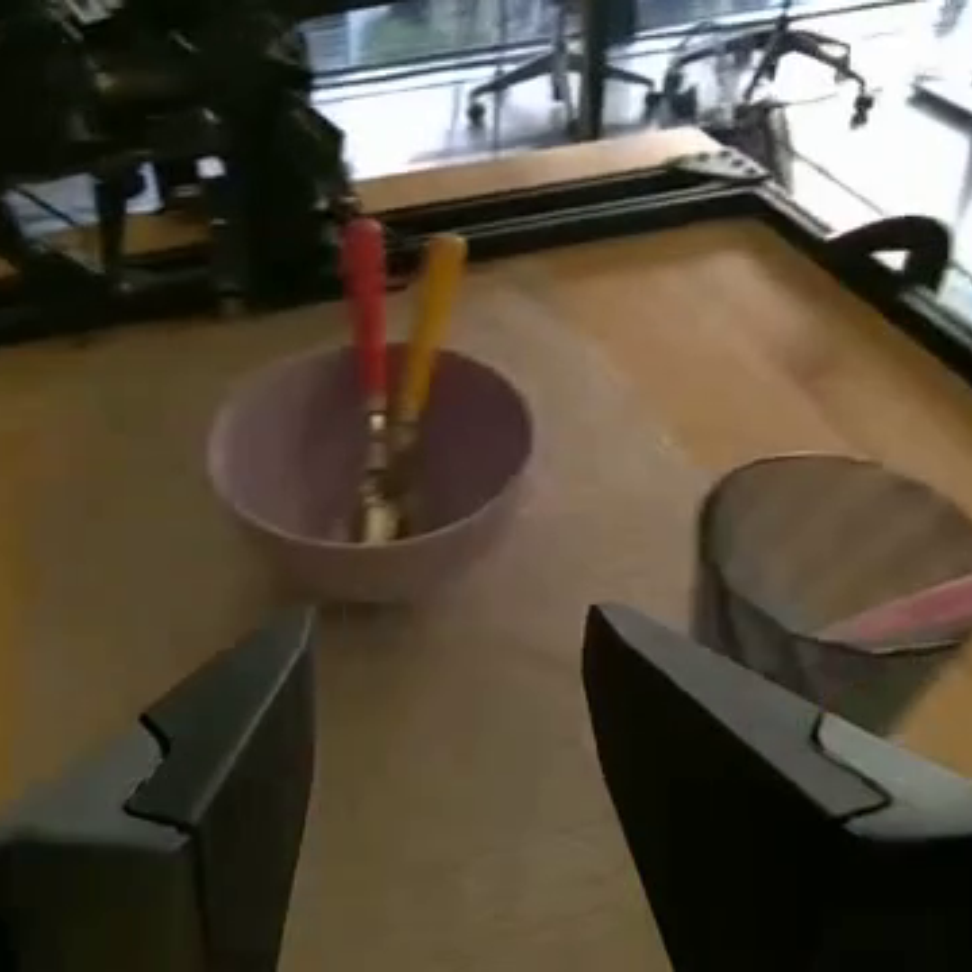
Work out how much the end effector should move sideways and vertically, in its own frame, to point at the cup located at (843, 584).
15.7 centimetres right, then 8.4 centimetres down
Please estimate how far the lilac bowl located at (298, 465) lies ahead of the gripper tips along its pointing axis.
About 33.9 centimetres
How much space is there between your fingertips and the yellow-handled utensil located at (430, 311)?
About 35.1 centimetres
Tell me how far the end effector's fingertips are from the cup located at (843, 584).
About 25.4 centimetres
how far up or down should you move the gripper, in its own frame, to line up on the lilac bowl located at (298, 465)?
9.4 centimetres down
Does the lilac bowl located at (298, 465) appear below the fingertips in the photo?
No
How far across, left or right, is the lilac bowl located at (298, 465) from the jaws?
4.9 centimetres left
